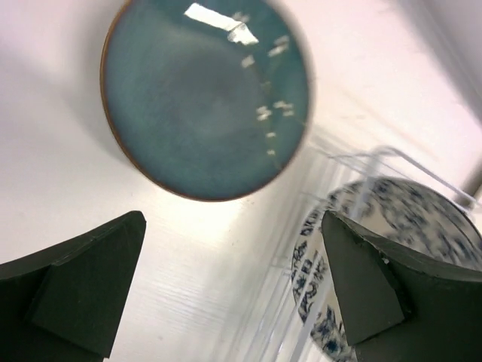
Is the dark teal plate at (206, 109) situated within 0.29 metres of the tips of the gripper's fingers, straight-line? Answer yes or no.
=> Yes
From the rack at (269, 333), is the gripper toward the left or right edge of the image?
=> left
To reach the rack at (269, 333), which is stationary, would the dark teal plate at (206, 109) move closer to the camera or farther from the camera?
=> farther
